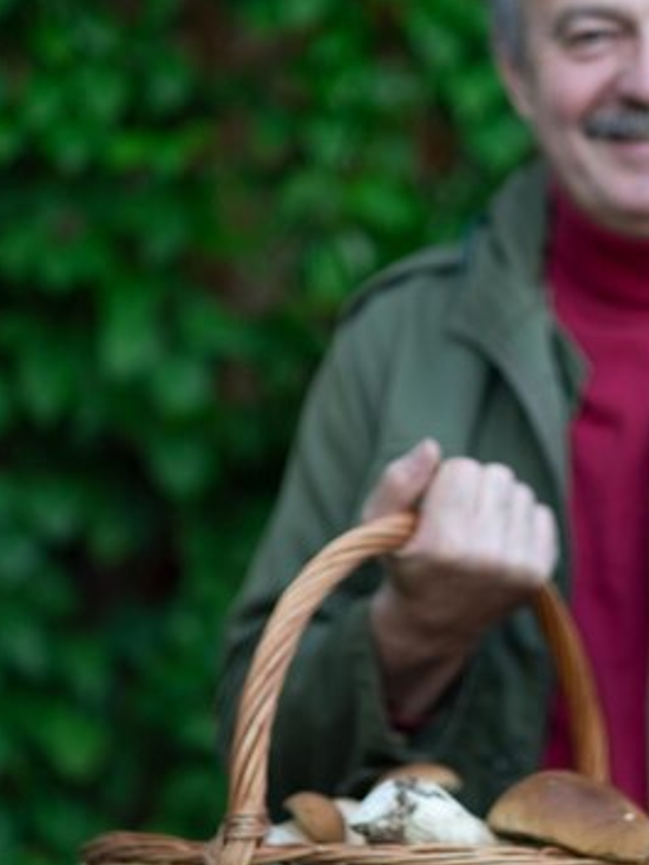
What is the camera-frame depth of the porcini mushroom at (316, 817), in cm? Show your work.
Edges: (291, 817), (344, 817)
True span parallel to the image plane ≈ 2.3 cm
Span in pixels = 344 − 291 = 53 px
Focal length ≈ 3870 px
Depth = focal length × true span ÷ span in pixels = 3870 × 2.3 ÷ 53 = 167.9 cm
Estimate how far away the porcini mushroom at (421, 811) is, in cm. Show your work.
Edges: (347, 823), (488, 827)
True span parallel to the image plane ≈ 6.2 cm
Span in pixels = √((488 − 347)² + (827 − 823)²) = 141 px
Depth = focal length × true span ÷ span in pixels = 3870 × 6.2 ÷ 141 = 170.2 cm
